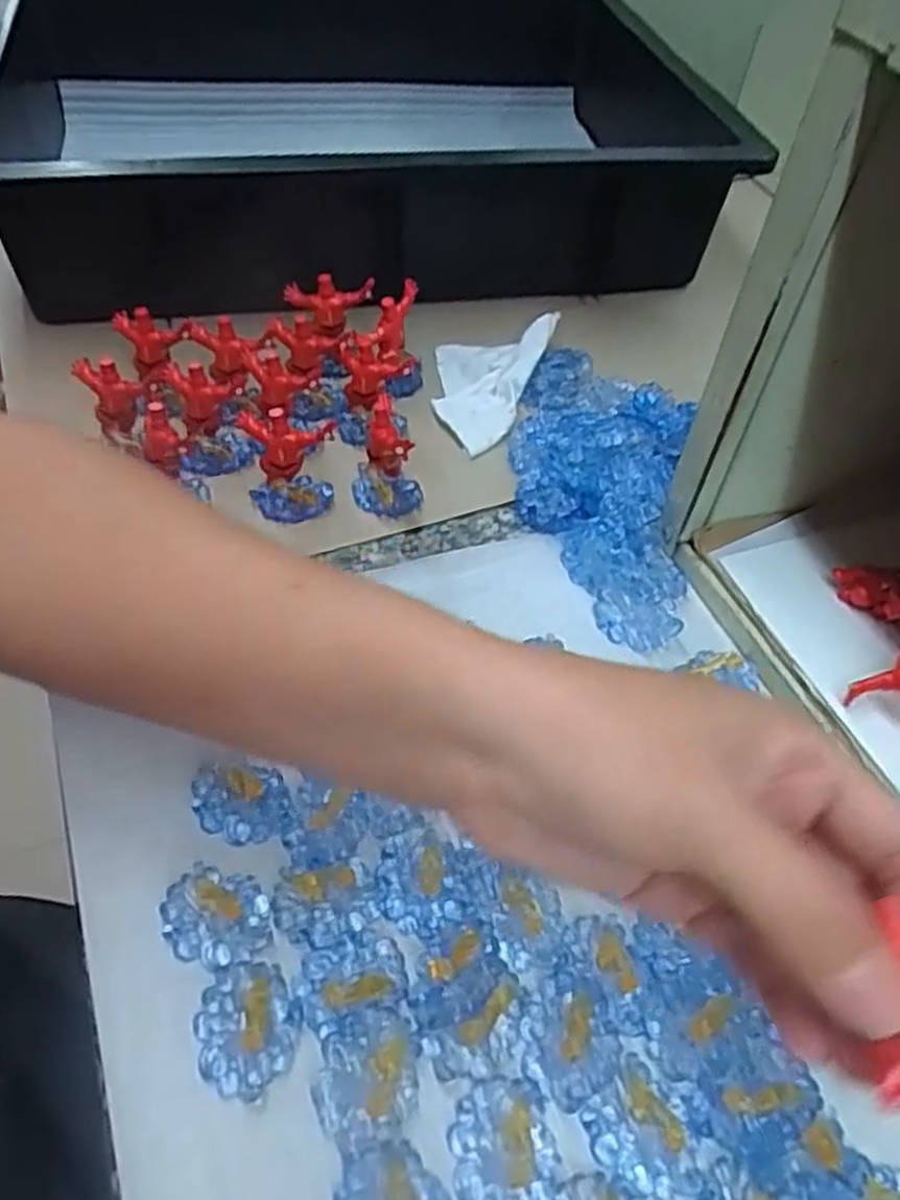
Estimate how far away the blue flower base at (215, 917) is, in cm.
27.5
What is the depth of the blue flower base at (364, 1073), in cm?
24.6
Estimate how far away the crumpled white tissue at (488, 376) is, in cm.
45.9
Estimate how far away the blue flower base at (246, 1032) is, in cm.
25.6
